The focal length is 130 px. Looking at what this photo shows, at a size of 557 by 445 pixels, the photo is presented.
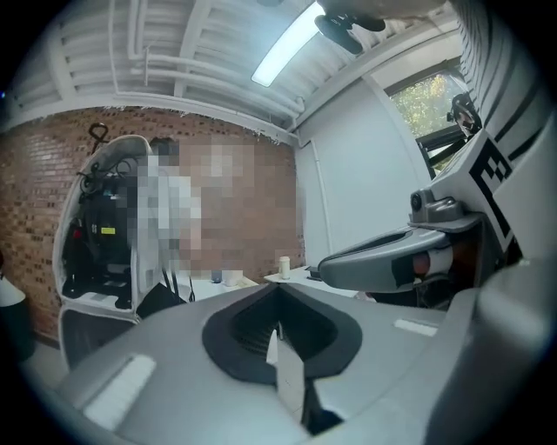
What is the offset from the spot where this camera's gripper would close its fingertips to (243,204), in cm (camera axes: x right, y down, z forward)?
(-35.6, -20.8, 116.5)

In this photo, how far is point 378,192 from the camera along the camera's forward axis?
3.210 feet

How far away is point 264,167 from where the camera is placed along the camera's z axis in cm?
149.0

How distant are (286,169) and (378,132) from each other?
1.15 metres

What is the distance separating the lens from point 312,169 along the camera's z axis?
5.241ft

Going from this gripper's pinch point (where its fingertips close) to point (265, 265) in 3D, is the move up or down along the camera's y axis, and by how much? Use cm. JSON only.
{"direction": "down", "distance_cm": 42.1}

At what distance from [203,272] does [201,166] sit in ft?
3.13

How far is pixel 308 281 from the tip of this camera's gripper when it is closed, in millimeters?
1003

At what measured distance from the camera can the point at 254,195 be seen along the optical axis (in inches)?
53.64

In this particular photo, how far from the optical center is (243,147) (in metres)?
1.36

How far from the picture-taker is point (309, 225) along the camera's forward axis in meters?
1.62

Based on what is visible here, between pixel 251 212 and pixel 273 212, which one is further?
pixel 273 212

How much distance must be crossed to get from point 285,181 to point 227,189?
0.77m

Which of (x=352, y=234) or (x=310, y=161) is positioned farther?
(x=310, y=161)

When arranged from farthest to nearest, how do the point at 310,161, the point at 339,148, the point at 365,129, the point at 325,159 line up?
the point at 310,161, the point at 325,159, the point at 339,148, the point at 365,129

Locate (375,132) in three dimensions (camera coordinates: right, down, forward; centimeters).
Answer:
(92.2, -83.5, 93.6)

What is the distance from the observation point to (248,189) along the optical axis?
1.33 m

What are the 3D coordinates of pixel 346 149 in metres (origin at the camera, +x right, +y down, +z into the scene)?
(0.724, -0.746, 1.199)

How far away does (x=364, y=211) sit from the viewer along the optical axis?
1.08 meters

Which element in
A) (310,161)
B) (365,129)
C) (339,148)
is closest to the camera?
(365,129)

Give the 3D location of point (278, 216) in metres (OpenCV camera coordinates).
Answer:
(-0.003, -0.039, 1.500)

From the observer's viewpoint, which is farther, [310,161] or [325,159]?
[310,161]

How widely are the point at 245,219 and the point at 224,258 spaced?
0.42m

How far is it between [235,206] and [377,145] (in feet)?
4.81

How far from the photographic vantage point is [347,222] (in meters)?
1.22

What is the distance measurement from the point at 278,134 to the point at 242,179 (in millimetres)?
1016

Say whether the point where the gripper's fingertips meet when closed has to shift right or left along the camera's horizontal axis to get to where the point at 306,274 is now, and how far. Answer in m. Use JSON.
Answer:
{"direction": "right", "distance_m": 0.266}
